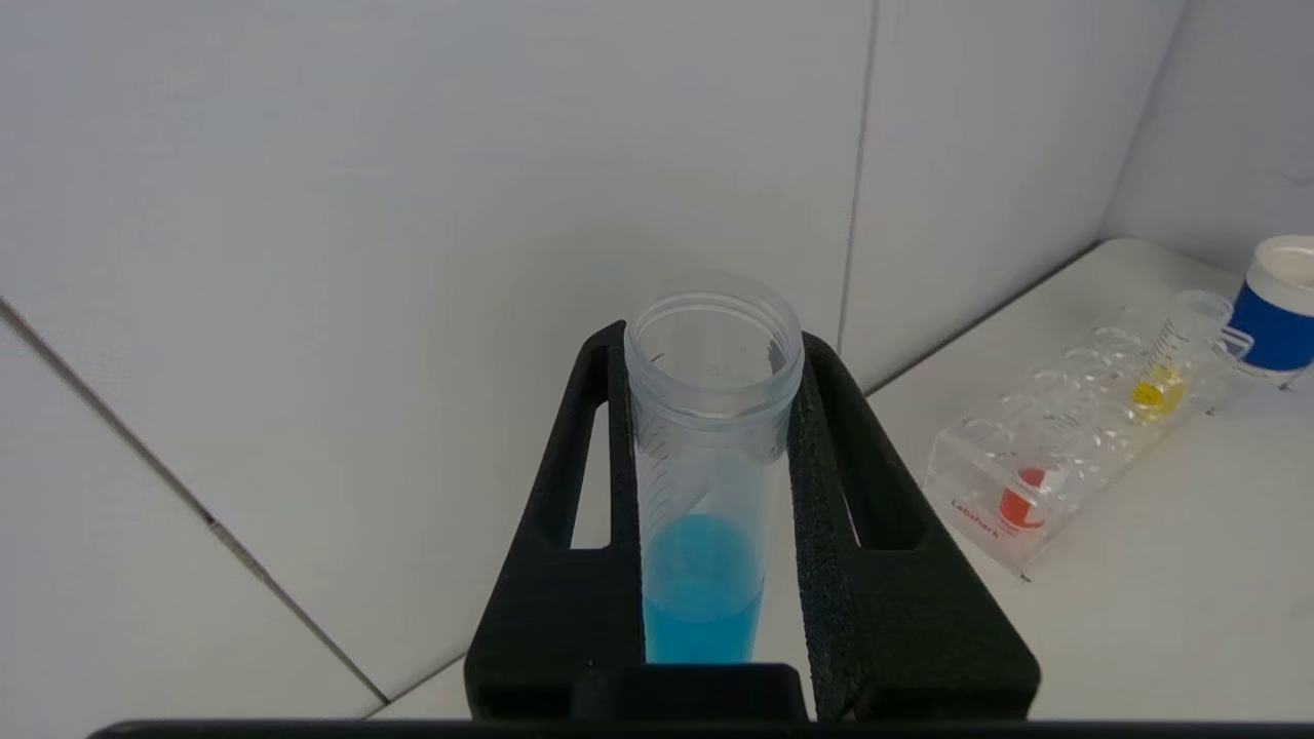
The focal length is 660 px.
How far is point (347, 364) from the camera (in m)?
0.288
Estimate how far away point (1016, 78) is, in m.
0.459
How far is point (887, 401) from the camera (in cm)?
55.5
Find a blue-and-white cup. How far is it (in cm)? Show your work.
Position in the image: (1275, 299)
Edge pixels: (1271, 238), (1271, 379)
Span in the image = 379 − 238 = 141 px
Real span ≈ 10.6 cm
Depth = focal length × real span / span in the image = 660 × 10.6 / 141 = 49.6 cm
